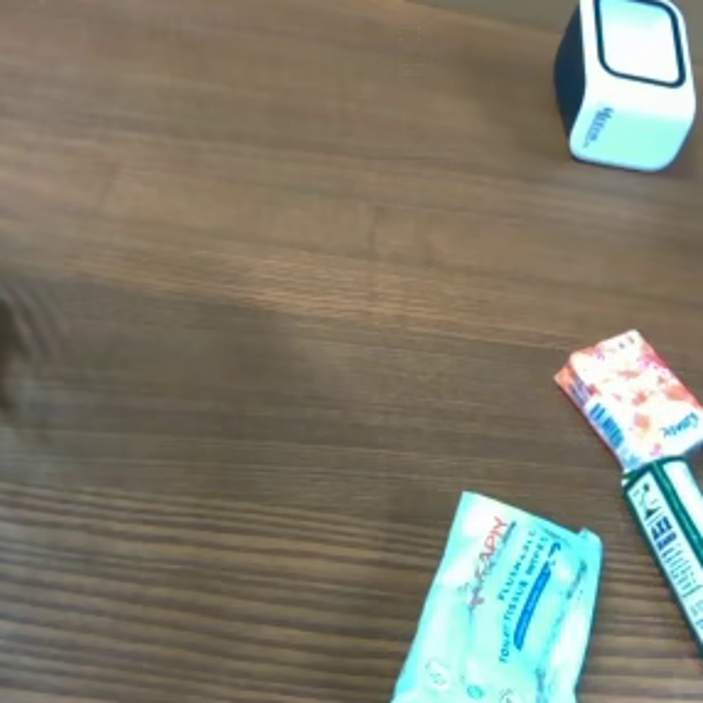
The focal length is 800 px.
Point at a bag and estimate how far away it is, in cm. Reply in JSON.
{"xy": [485, 689], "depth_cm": 30.7}
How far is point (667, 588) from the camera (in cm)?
38.8
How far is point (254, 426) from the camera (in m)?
0.397
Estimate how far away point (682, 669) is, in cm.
36.3
